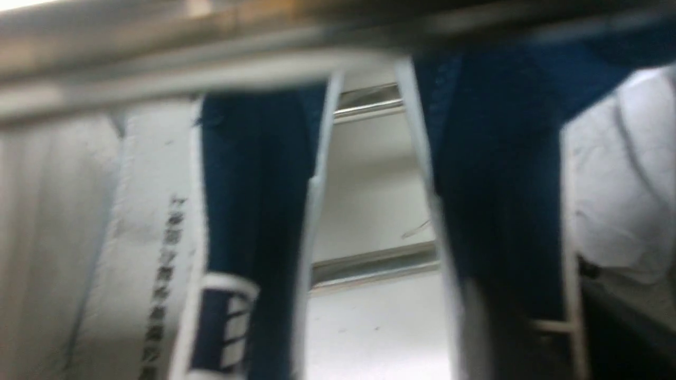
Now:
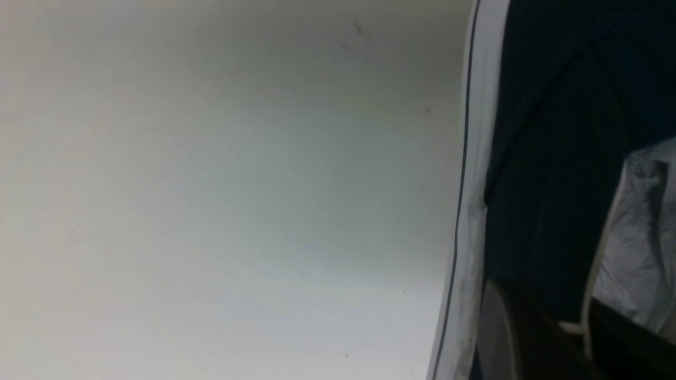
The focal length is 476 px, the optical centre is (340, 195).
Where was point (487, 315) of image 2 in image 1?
on the gripper
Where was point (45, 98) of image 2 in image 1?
out of view
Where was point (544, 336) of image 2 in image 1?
on the gripper
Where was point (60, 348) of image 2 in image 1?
out of view
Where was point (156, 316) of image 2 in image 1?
out of view
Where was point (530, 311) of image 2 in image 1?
on the gripper
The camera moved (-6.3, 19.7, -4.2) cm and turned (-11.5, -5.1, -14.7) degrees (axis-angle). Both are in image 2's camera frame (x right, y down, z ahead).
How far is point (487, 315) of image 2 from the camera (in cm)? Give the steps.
Match in image 1: it moves with the camera, so can't triangulate
Estimated depth ≈ 11.3 cm
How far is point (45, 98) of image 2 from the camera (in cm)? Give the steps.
Match in image 1: out of view, so can't triangulate
Estimated depth ≈ 30.2 cm
